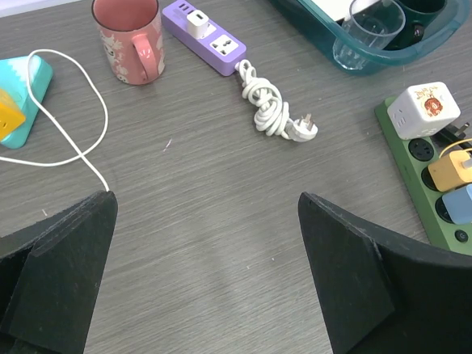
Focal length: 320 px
Input: Which way does the white adapter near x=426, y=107 travel if it's shoved inward, toward the photo's middle, right or left?
Output: left
Input: To slip past the white adapter without contact, should the gripper travel along the left or right part of the frame?
Output: left
Input: Treating the picture as a map oriented with south at the top, which is further south: the socket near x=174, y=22 or the white adapter?
Output: the socket
Input: As the wrist camera sees it, which direction, right or left, takes the gripper away from contact with the socket?
Output: right
